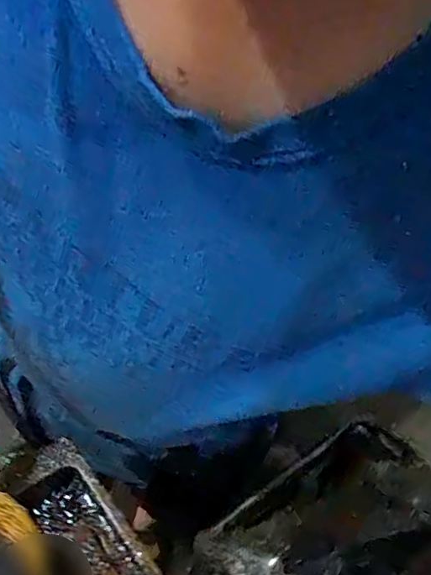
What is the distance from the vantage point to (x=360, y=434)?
0.509 metres

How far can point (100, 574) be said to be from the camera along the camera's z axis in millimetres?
395

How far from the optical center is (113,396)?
403 millimetres

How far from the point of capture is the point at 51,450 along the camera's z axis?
45.3 cm

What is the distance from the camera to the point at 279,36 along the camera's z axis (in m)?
0.223

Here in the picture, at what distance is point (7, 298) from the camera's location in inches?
14.65

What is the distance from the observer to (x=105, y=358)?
1.202 ft

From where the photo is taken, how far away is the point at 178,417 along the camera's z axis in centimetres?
39.3
